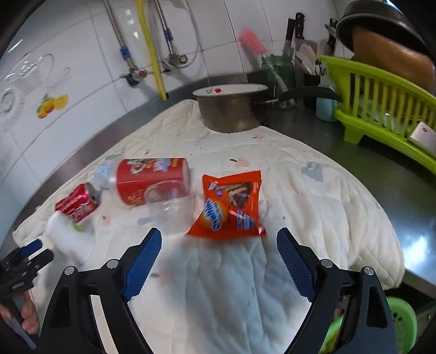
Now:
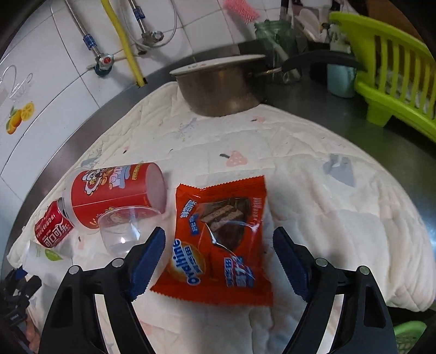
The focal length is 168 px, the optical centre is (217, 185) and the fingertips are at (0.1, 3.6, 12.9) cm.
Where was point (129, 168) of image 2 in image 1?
[169, 159]
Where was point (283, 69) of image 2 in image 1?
[280, 100]
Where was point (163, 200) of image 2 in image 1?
[188, 187]
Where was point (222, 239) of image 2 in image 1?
[235, 202]
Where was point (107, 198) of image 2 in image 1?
[151, 178]
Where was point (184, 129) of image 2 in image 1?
[200, 140]
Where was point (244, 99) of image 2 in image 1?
[249, 121]
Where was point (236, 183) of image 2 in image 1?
[243, 174]
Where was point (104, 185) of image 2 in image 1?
[149, 169]
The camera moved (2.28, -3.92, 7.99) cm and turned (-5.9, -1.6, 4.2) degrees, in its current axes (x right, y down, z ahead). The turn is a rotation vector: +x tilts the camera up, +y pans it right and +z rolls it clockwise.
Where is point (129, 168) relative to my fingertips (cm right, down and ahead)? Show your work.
In image 1: (169, 159)
Lens distortion: too large to triangulate
Depth by eye ≈ 15.5 cm
Right of the camera ≈ -9.0 cm
Down from the camera ≈ -1.7 cm
From the fingertips = (right, down, depth) - fingertips = (-9.0, -1.7, 15.5) - (0.1, 3.6, 12.9) = (-9.1, -5.3, 2.6) cm
Between the fingers? no
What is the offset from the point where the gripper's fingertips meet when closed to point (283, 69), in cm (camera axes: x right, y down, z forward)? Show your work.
In image 1: (280, 100)
Lens distortion: too large to triangulate
Depth by eye ≈ 20.3 cm
Right of the camera ≈ 10.3 cm
Down from the camera ≈ -18.2 cm
From the fingertips = (right, down, depth) - fingertips = (10.3, -18.2, 20.3) - (0.1, 3.6, 12.9) = (10.2, -21.8, 7.4) cm
Between the fingers? no
